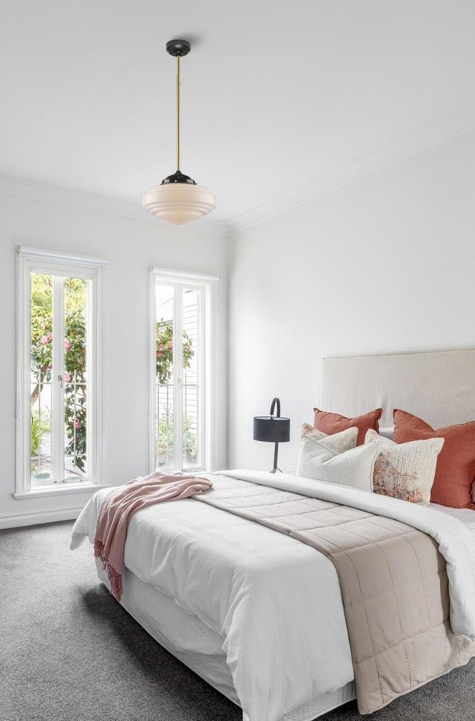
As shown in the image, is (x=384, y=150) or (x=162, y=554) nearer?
(x=162, y=554)

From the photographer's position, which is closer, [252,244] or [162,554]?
[162,554]

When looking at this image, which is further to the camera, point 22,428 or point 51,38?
point 22,428

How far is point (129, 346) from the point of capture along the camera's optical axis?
16.3ft

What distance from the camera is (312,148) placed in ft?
12.6

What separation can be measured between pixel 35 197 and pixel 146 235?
1.02m

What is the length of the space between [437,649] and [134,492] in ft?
5.37

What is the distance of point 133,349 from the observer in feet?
16.4

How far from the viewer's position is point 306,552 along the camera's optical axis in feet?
6.72

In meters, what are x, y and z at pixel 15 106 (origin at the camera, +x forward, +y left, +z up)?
(3.21, 1.30, 1.49)

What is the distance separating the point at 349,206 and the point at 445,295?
1159mm

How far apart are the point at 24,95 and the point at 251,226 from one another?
101 inches

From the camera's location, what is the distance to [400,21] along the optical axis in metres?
2.45

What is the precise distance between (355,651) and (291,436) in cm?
280

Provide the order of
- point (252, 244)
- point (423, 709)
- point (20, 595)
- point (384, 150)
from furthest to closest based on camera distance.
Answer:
point (252, 244) → point (384, 150) → point (20, 595) → point (423, 709)

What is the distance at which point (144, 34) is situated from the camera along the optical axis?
254 cm

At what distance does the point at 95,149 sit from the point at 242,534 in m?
2.87

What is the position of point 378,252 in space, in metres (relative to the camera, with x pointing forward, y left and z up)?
(3.93, -1.01, 0.78)

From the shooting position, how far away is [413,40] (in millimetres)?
2596

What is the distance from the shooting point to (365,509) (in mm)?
2562

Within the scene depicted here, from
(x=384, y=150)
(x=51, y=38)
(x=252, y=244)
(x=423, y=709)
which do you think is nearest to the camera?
(x=423, y=709)

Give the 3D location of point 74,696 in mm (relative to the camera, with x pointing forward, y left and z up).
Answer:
(2117, 628, -1298)

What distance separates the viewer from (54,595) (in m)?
3.10
